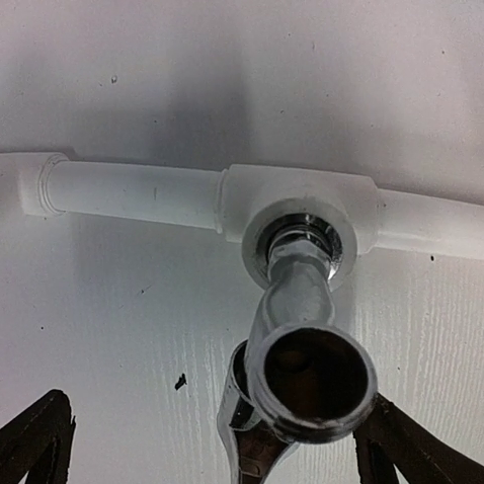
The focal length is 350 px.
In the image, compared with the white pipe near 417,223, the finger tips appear lower.
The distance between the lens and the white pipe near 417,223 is 12.6 centimeters.
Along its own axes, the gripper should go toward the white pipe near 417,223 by 8.2 centimeters to the right and 3.8 centimeters up.
